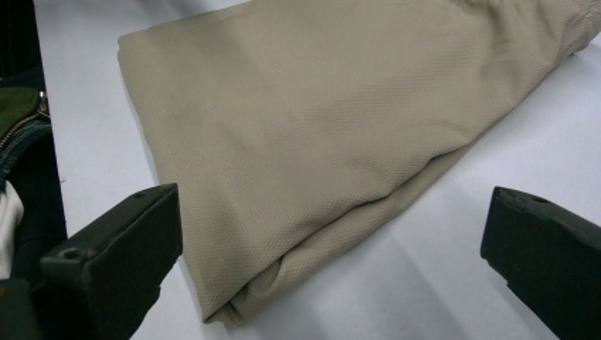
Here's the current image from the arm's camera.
Prompt: Is the camera closer to the spot at 68,115 than to the spot at 150,221? Answer yes or no.
Response: No.

Prompt: Give me the direct distance from the spot at 68,115 to the spot at 116,121. (in mm)
Response: 34mm.

Prompt: How much distance lies between the spot at 150,221 and the spot at 491,26, point to point? (in mm)
Response: 201mm.

Prompt: How far is the spot at 461,105 from where the picture was taken? (in mm)
Response: 147mm.

Prompt: Is the spot at 442,136 nearer to the camera than the spot at 491,26, or the other way round?
Response: The spot at 442,136.

Prompt: depth from camera for the spot at 109,87
(in mm)
Response: 196mm.

Prompt: Report the point-to-point distance between the spot at 109,87 and the spot at 442,136. (in mm)
Response: 198mm.

Prompt: Work out how far the spot at 116,121 is from the camera's viewpoint. (in mm)
Response: 179mm.

